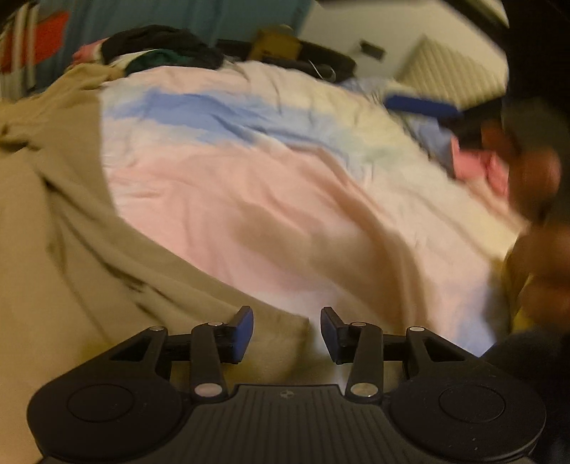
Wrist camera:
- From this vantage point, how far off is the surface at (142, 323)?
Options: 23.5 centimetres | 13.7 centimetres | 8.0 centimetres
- 13.7 centimetres
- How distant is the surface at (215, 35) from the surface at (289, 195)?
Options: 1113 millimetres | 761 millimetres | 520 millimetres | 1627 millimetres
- 1627 millimetres
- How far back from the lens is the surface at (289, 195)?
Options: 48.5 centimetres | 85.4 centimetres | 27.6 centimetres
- 27.6 centimetres
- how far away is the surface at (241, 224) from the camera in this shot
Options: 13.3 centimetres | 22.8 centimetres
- 22.8 centimetres
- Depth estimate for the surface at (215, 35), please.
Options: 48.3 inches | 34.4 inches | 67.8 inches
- 48.3 inches
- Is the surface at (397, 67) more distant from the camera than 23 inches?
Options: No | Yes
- Yes
